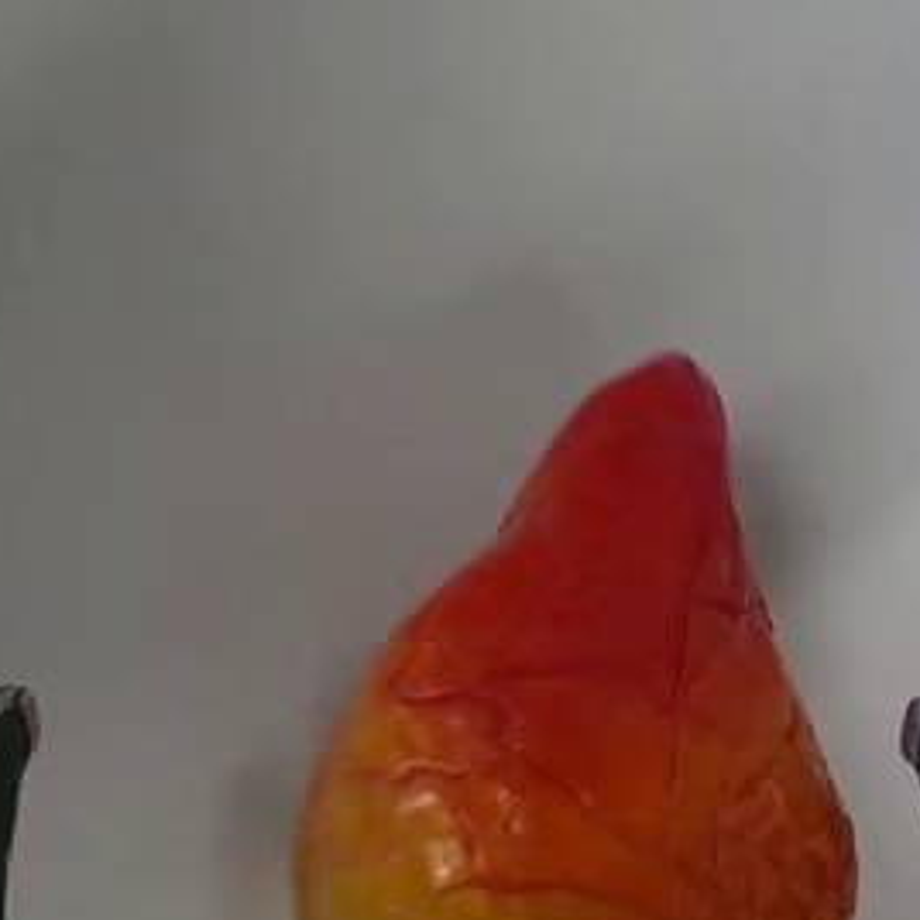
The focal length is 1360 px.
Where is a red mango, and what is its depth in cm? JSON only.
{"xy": [581, 794], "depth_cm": 9.9}
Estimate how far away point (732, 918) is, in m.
0.100
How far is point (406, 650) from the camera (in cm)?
10.9
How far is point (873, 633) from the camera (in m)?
0.140
